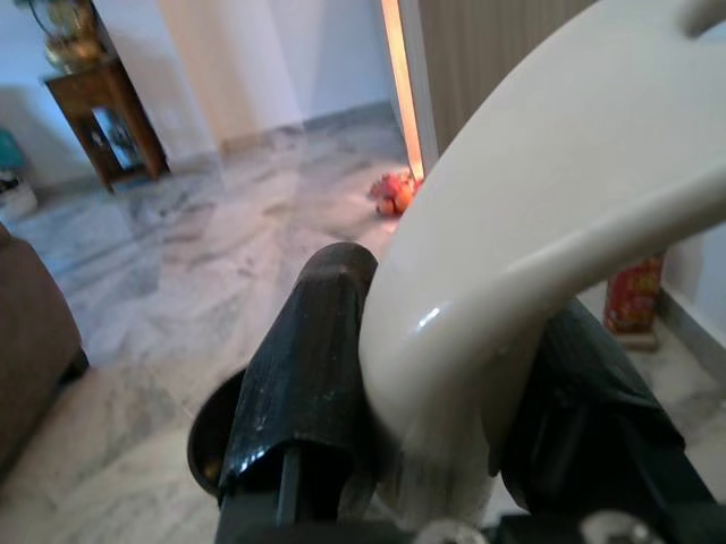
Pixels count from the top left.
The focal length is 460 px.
Q: How far is point (203, 409) beyond point (433, 507) as seen from the camera? Report lengths in centimetres. No need to be exact.
A: 69 cm
Q: please estimate depth for point (659, 329)
Report lengths in centimetres. No need to be exact.
A: 100 cm
Q: Which of these is closer to the viewer: point (666, 338) or point (627, 122)?
A: point (627, 122)
Q: What is the depth value of point (424, 502)? Report lengths in centimetres. No need to be exact.
A: 7 cm
Q: What's the depth of point (279, 521) in this frame? Report lengths in centimetres. No need to be exact.
A: 6 cm
